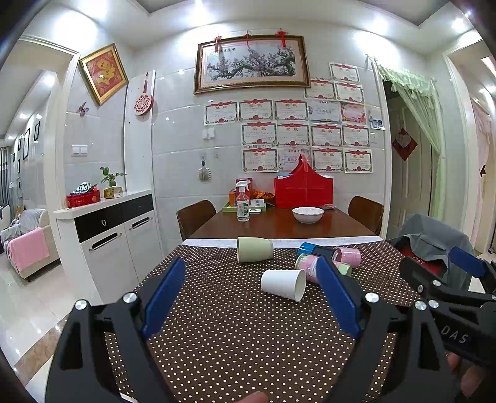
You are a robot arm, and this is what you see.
Q1. Moving the white cabinet located at <108, 235> which way, right or left, would make it more off-centre in the picture?
a: left b: right
A1. a: left

Q2. Pushed sideways the short way to the frame's border, which border does the white cabinet located at <108, 235> hit, right or left?
a: right b: left
A2. b: left

Q3. Of the pale green cup located at <254, 249> and the white paper cup located at <283, 284>, is the pale green cup located at <254, 249> the one that isn't nearer the camera?
a: yes b: no
A3. a: yes

